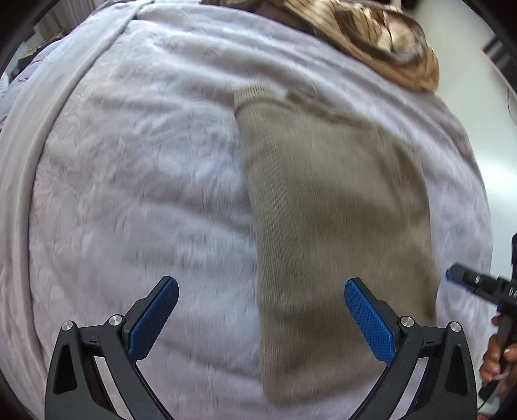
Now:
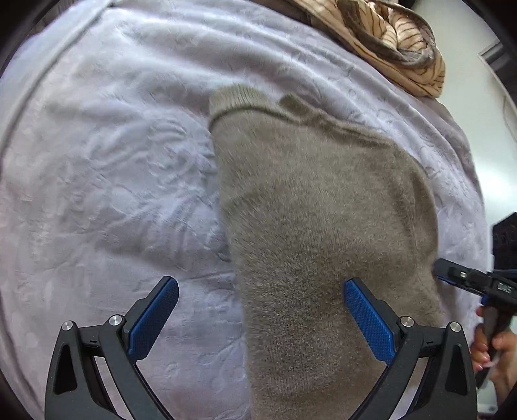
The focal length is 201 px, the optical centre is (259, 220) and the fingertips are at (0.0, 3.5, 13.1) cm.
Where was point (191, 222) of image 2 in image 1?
[220, 179]
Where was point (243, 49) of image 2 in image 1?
[257, 59]
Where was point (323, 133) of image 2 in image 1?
[318, 119]
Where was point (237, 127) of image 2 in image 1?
[254, 114]
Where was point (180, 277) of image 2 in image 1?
[208, 218]
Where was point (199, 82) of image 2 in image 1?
[225, 83]
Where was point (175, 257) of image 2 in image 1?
[207, 202]
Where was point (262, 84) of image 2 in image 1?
[273, 84]
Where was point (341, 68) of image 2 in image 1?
[337, 70]
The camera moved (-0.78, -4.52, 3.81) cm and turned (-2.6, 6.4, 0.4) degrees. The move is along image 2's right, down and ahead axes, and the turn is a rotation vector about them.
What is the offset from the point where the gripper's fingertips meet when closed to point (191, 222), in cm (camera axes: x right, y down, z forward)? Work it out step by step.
Same point in image 1: (220, 179)
Lens distortion: small
Without the rotation = (220, 179) rotated by (2.6, -6.4, -0.4) degrees = (195, 168)
Parallax in y = 168 - 222 = -54 px
Pixels from centre = 168 - 220 = -52 px
Depth = (focal length · move down - pixels from centre · move ahead) / parallax = (201 · (-4.52) - (-52) · 3.81) / (-54) = (-908.52 - (-198.12)) / (-54) = -710.4 / (-54) = 13.2 cm
Right of the camera ≈ -4.7 cm
Down from the camera ≈ 0.2 cm
From the fingertips = (right, down, depth) - fingertips = (-4.7, 0.2, 13.2) - (0.0, 3.5, 13.1) = (-4.7, -3.3, 0.1) cm
If I closed now, would that point be between the fingertips? no
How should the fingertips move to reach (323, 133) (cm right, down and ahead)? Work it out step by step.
Same point in image 1: (318, 119)
Lens distortion: too large to triangulate
Estimated depth ≈ 14.1 cm
Right of the camera ≈ 5.0 cm
Down from the camera ≈ -6.7 cm
From the fingertips = (right, down, depth) - fingertips = (5.0, -6.7, 14.1) - (0.0, 3.5, 13.1) = (5.0, -10.2, 1.0) cm
If I closed now, would that point be between the fingertips? no
